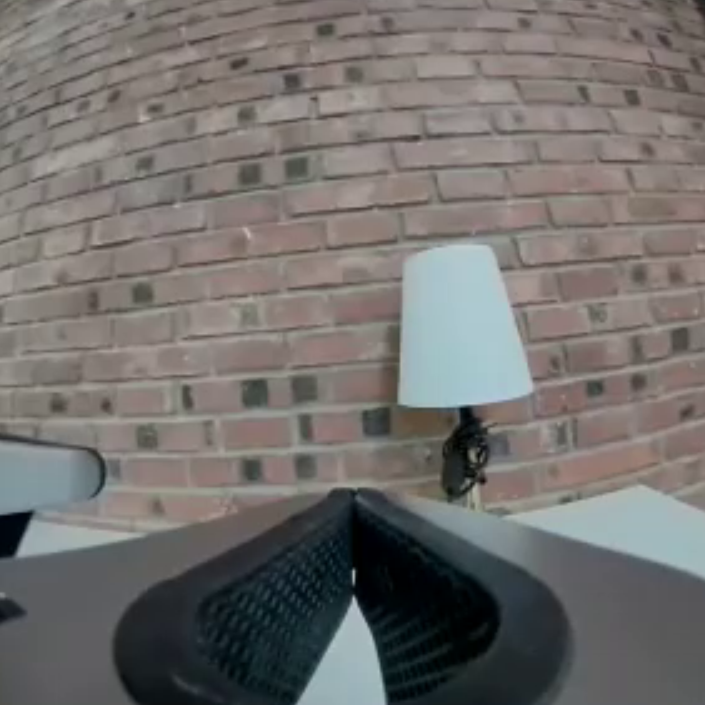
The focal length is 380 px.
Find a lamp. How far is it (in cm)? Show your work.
Location: (461, 343)
Edges: (398, 373), (528, 373)
Apparent size = 528 − 398 = 130 px
Actual size ≈ 14.3 cm
Depth = focal length × actual size ÷ apparent size = 380 × 14.3 ÷ 130 = 41.8 cm
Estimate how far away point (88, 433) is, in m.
0.557
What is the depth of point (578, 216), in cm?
57.0
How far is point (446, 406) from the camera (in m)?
0.376
